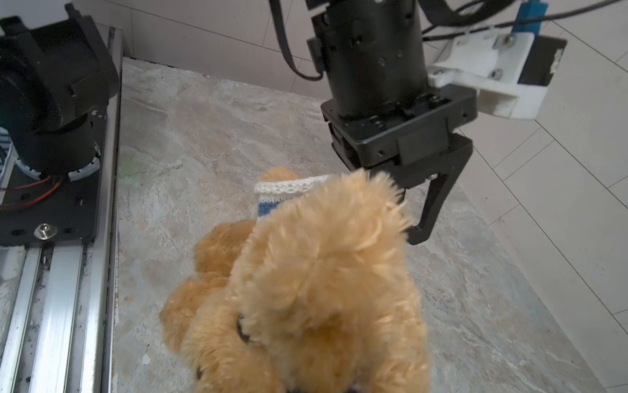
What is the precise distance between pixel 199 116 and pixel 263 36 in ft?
0.82

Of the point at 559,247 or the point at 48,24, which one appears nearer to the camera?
the point at 48,24

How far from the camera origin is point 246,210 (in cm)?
38.3

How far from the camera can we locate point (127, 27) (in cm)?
50.6

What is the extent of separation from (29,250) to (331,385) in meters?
0.33

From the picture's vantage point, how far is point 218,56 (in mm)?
591

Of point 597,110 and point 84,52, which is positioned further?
point 597,110

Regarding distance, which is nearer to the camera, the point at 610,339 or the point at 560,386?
the point at 560,386

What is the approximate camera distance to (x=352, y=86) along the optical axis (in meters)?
0.15

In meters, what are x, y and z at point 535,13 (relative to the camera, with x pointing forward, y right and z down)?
(0.169, 0.133, -0.103)

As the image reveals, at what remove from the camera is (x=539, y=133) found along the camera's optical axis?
1.919 feet

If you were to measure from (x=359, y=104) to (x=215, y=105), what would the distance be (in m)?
0.40

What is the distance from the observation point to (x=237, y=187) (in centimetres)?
40.0

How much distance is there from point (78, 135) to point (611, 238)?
0.81m

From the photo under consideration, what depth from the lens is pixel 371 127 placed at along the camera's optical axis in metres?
0.15

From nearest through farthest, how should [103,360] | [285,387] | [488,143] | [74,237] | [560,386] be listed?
1. [285,387]
2. [103,360]
3. [74,237]
4. [560,386]
5. [488,143]

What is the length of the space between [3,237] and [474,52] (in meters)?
0.40

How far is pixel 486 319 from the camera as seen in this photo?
44.9cm

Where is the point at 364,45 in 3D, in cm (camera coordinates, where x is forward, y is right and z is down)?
(14.1, 2.5, -7.0)

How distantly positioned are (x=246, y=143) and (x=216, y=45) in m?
0.25

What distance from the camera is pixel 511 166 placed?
627 millimetres

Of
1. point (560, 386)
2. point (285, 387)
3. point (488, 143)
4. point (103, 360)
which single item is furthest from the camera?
point (488, 143)

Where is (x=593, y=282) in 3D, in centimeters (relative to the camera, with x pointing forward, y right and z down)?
(50.6, 52.5, 15.1)
